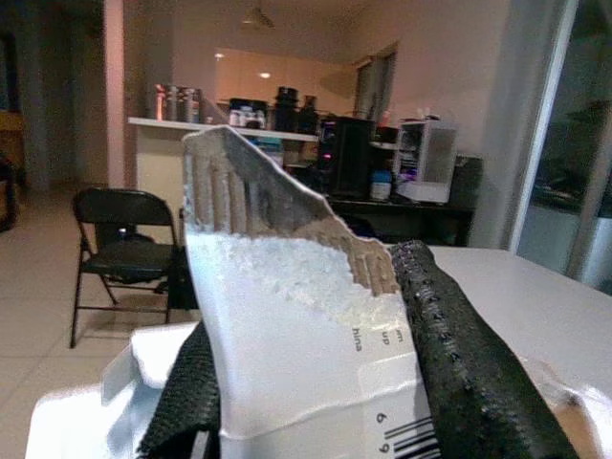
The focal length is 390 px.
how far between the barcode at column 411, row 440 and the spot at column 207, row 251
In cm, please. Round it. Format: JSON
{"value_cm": 5}
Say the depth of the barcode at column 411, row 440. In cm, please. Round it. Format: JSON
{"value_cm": 6}
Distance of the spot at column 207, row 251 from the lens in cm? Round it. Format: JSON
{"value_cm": 6}
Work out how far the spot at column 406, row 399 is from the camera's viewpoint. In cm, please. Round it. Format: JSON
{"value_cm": 7}
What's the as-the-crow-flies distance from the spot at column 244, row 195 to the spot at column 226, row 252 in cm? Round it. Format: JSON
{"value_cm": 1}
